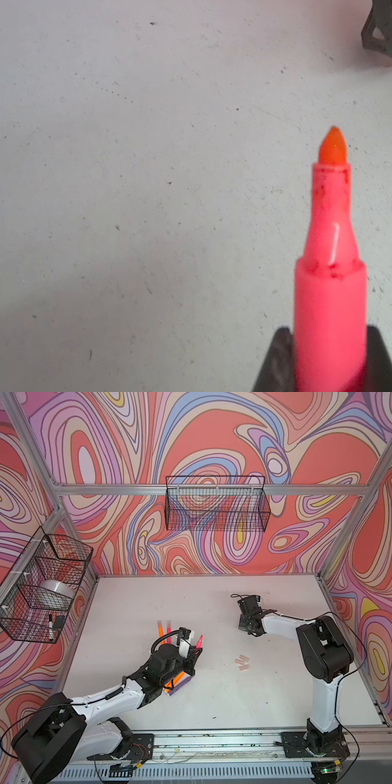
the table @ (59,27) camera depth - 32 centimeters
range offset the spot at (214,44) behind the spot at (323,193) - 24 centimeters
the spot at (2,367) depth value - 21 centimeters
